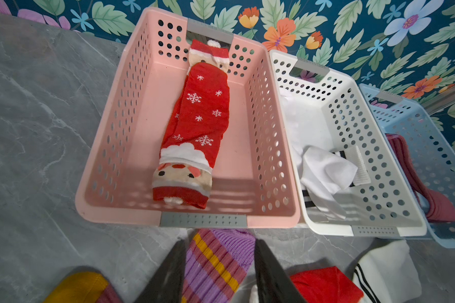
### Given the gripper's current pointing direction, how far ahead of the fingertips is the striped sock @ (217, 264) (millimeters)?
65 millimeters or so.

